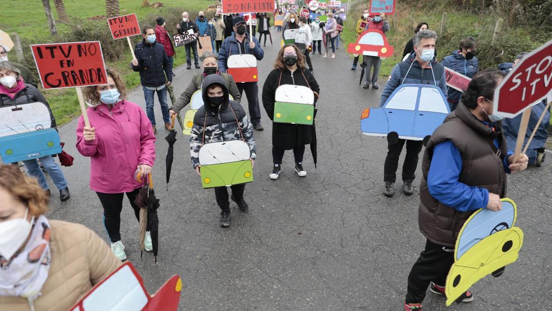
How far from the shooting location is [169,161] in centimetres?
425

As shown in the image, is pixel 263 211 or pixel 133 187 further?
pixel 263 211

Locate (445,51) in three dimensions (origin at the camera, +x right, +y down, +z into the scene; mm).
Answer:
(5750, -3533, 11493)

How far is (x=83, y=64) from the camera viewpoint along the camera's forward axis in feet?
9.53

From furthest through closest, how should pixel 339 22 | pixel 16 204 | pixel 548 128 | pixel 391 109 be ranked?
pixel 339 22
pixel 548 128
pixel 391 109
pixel 16 204

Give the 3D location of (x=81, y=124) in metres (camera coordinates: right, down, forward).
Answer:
(-1.69, -0.27, 2.97)

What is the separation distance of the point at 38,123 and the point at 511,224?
15.5 ft

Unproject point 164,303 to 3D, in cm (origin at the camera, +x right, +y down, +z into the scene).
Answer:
(-59, 78, 180)

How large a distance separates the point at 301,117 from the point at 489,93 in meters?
2.70

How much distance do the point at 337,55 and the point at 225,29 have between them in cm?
508

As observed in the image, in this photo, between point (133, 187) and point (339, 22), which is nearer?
point (133, 187)

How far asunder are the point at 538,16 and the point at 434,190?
1150 cm

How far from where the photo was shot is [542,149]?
5.03 meters

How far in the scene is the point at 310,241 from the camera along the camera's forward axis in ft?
12.3

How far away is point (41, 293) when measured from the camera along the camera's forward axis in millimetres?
1471

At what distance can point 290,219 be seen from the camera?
414cm

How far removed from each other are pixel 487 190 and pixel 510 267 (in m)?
1.72

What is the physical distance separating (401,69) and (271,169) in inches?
95.1

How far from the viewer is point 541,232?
12.3 feet

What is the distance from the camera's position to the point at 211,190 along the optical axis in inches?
189

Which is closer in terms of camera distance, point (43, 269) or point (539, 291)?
point (43, 269)

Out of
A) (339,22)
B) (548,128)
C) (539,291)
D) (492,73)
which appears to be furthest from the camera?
(339,22)

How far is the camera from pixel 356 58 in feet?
40.4
